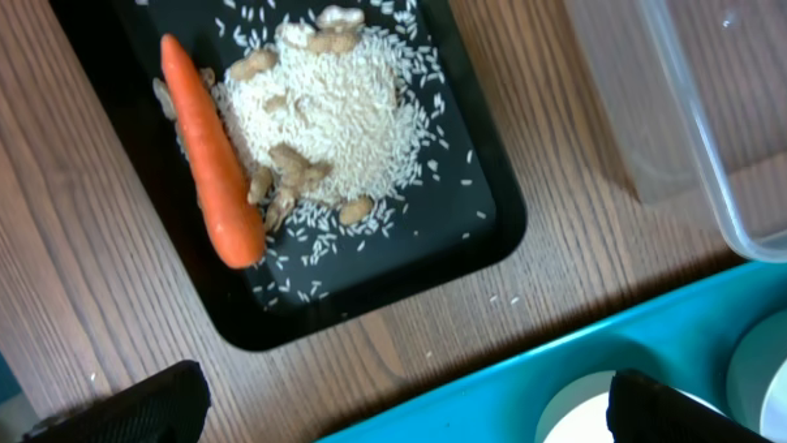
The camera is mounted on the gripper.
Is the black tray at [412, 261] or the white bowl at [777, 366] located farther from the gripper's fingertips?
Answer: The white bowl.
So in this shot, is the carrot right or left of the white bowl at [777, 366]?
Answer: Left.
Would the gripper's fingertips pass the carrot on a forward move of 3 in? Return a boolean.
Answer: False
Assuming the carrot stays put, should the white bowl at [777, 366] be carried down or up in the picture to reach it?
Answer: Up.
